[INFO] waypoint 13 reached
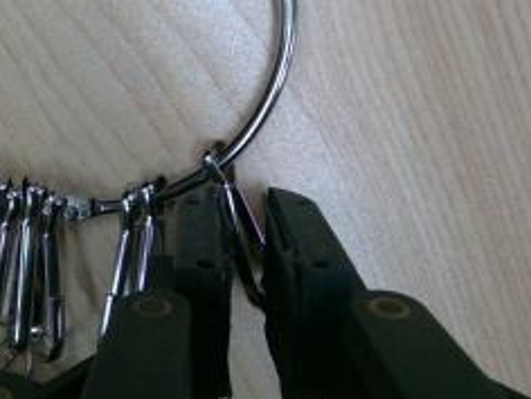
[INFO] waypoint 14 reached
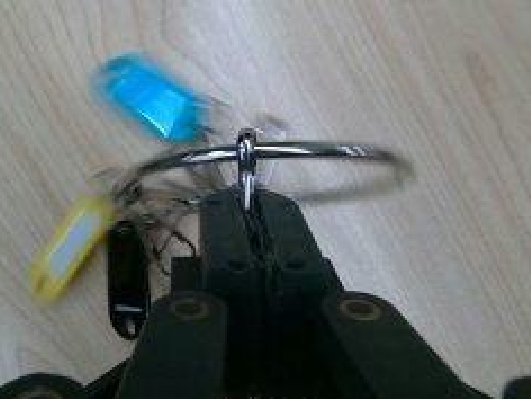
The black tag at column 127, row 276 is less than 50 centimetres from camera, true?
yes
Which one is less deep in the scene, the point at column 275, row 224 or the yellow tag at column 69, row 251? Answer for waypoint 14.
the point at column 275, row 224
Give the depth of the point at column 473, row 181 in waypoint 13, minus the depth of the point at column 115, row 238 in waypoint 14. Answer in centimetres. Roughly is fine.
-7 centimetres
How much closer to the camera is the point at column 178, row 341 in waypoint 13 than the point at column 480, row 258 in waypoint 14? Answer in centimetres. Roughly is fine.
16 centimetres
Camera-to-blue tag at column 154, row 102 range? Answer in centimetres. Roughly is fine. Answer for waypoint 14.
19 centimetres
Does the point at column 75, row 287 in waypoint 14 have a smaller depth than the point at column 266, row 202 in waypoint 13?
no
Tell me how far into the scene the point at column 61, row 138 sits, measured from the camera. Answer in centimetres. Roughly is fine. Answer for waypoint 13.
10 centimetres
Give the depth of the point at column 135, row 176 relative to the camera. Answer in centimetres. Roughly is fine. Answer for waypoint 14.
20 centimetres
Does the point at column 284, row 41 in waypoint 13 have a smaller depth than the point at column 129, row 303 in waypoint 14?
yes
